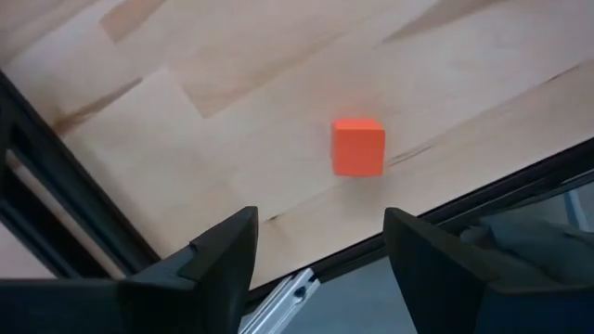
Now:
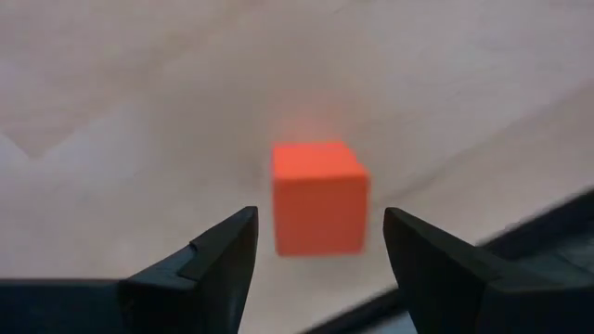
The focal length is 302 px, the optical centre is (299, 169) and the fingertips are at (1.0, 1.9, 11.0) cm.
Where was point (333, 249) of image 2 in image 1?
[368, 173]
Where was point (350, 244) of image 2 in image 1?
[375, 170]
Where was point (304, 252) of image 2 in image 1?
[352, 174]
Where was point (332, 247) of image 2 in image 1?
[367, 172]
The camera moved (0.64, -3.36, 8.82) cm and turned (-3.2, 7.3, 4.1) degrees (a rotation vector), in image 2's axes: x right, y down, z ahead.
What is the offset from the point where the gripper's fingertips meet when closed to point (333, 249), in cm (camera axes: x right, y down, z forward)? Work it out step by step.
Match in image 1: (368, 173)
Lens distortion: small
With the camera's turn undone = (368, 173) rotated by (3.2, -7.3, -4.1) degrees = (328, 153)
Parallax in y = 153 - 249 = -96 px
Pixels from centre = 153 - 169 = -16 px
Depth = (focal length × move down - pixels from centre × move ahead) / parallax = (302 × (-3.36) - (-16) × 8.82) / (-96) = (-1014.72 - (-141.12)) / (-96) = -873.6 / (-96) = 9.1 cm
Right of the camera = (x - centre x) × depth / focal length = (333 - 299) × 9.1 / 302 = 1.0 cm
Down from the camera = (y - centre y) × depth / focal length = (249 - 169) × 9.1 / 302 = 2.4 cm
From the fingertips = (right, down, depth) - fingertips = (1.0, 2.4, 9.1) - (1.0, 1.9, 11.0) = (0.0, 0.5, -1.9) cm
Between the fingers? yes
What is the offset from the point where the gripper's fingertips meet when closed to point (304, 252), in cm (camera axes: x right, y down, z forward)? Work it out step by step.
Match in image 1: (352, 174)
Lens distortion: small
With the camera's turn undone = (352, 174) rotated by (3.2, -7.3, -4.1) degrees = (313, 155)
Parallax in y = 155 - 252 = -97 px
Pixels from centre = 155 - 169 = -14 px
Depth = (focal length × move down - pixels from centre × move ahead) / parallax = (302 × (-3.36) - (-14) × 8.82) / (-97) = (-1014.72 - (-123.48)) / (-97) = -891.24 / (-97) = 9.2 cm
Right of the camera = (x - centre x) × depth / focal length = (304 - 299) × 9.2 / 302 = 0.2 cm
Down from the camera = (y - centre y) × depth / focal length = (252 - 169) × 9.2 / 302 = 2.5 cm
From the fingertips = (right, down, depth) - fingertips = (0.2, 2.5, 9.2) - (1.0, 1.9, 11.0) = (-0.8, 0.6, -1.8) cm
Between the fingers? yes
